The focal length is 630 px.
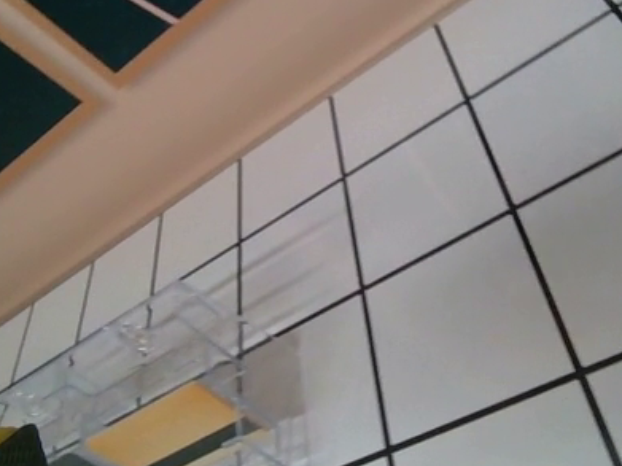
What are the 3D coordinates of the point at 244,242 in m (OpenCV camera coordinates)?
(-0.050, 0.007, 0.480)

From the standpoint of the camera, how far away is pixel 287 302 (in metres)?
0.41

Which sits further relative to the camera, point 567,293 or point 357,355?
point 357,355

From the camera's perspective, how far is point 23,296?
70.4cm

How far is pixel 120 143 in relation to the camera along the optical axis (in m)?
0.57

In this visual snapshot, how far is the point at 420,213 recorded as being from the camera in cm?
37.6

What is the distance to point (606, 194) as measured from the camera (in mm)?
302

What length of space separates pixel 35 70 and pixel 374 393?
0.39 m

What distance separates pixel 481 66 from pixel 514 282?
0.17m

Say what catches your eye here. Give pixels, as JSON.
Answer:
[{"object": "clear box", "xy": [166, 458]}]

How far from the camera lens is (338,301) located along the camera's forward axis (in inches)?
15.12

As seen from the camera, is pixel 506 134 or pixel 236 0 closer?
pixel 506 134

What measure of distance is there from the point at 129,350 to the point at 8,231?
0.24m

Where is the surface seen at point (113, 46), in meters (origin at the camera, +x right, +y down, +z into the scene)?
(-0.158, -0.150, 0.507)

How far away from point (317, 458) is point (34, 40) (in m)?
0.39

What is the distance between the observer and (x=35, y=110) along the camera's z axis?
54.6 cm

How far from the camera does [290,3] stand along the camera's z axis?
0.49 meters
